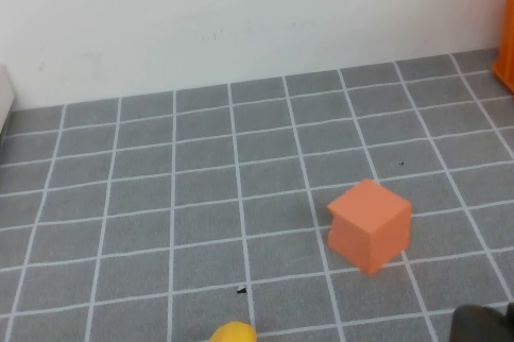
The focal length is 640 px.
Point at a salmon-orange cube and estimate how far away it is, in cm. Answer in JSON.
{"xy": [371, 216], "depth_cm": 38.7}
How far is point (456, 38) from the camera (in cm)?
56.2
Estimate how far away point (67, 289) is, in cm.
41.5
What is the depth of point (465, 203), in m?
0.446
